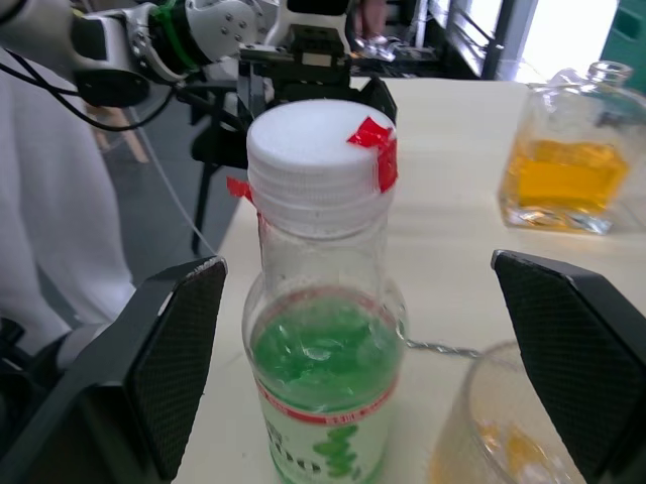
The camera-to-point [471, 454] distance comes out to 13.9 centimeters.
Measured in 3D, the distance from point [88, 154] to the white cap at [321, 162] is 93.0 centimeters.
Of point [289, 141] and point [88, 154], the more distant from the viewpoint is point [88, 154].
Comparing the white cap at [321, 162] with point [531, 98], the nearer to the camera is the white cap at [321, 162].
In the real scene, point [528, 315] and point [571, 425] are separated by 2.3 centimeters, point to point.
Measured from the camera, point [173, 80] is 37.3 centimeters away.
